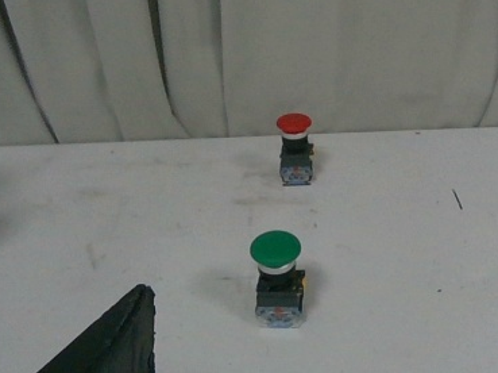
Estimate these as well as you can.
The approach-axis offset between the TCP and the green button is 239 mm.
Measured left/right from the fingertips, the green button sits 35 mm to the left.
